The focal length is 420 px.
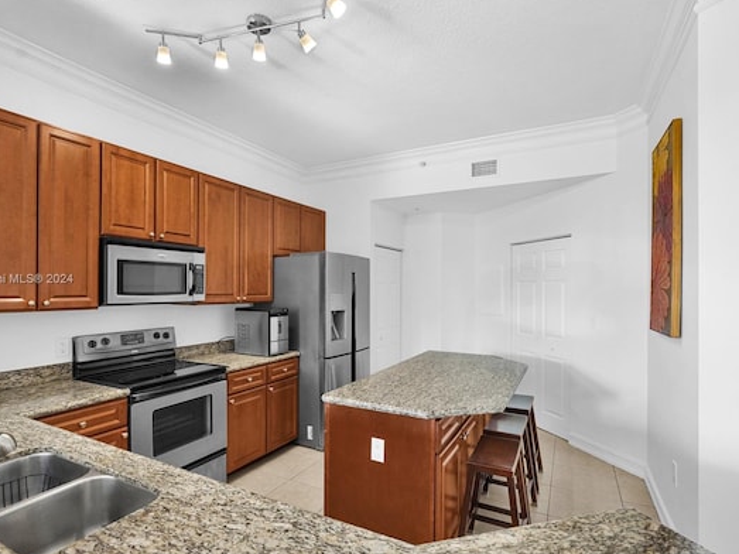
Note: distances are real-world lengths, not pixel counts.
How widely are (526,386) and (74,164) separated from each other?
462 centimetres

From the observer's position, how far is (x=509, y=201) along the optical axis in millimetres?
4817

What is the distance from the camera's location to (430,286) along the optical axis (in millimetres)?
5328

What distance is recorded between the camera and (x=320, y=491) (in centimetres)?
304

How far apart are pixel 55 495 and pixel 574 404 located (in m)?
4.17

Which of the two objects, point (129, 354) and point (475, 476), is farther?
point (129, 354)

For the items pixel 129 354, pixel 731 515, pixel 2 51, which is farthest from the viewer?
pixel 129 354

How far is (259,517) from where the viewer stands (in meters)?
0.97

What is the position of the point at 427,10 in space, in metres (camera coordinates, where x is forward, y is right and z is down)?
(2.28, 0.30, -1.42)

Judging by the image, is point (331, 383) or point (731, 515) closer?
point (731, 515)

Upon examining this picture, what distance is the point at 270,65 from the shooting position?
276cm

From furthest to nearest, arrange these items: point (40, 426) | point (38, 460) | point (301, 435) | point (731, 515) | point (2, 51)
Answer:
1. point (301, 435)
2. point (2, 51)
3. point (731, 515)
4. point (40, 426)
5. point (38, 460)

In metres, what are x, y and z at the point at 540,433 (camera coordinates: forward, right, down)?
(4.50, 1.77, 1.63)

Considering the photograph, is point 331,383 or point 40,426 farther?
point 331,383

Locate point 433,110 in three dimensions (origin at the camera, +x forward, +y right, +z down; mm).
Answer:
(3532, 514, -1369)

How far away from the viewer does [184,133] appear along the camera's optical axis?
3.54m

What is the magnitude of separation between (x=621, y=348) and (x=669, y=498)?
4.36 feet

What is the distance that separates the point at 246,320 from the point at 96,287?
55.4 inches

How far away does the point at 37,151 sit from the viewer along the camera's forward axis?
2.26 metres

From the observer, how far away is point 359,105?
11.1 feet

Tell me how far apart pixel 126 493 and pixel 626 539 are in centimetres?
125

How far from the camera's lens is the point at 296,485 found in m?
3.13

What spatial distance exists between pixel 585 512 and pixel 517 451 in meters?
1.05
